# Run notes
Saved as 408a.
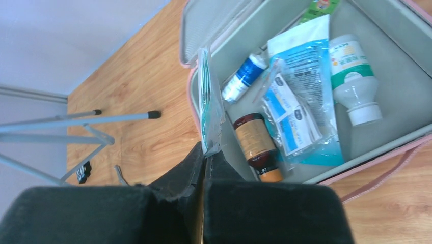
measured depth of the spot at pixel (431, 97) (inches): 8.8
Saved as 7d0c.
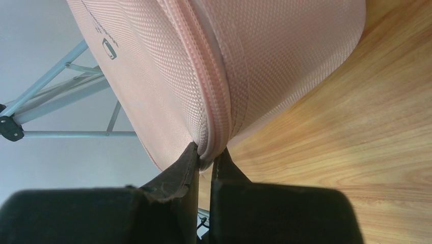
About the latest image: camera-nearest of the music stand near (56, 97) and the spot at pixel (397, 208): spot at pixel (397, 208)
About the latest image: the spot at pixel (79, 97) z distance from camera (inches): 18.0
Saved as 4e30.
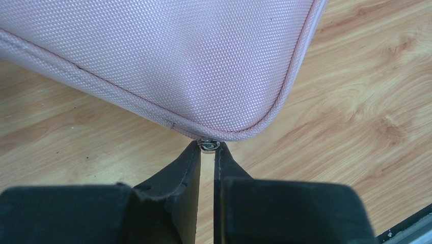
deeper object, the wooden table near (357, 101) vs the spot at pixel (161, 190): wooden table near (357, 101)
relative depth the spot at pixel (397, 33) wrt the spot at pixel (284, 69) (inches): 5.3
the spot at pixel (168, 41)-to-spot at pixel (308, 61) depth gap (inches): 5.0
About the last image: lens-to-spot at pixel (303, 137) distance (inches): 9.4
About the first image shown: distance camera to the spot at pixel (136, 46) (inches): 24.3
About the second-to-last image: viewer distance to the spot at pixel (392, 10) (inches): 4.1
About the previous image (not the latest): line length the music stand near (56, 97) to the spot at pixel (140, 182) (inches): 21.5
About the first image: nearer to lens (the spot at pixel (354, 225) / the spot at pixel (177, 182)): spot at pixel (177, 182)
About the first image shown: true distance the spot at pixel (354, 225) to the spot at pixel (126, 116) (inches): 17.4
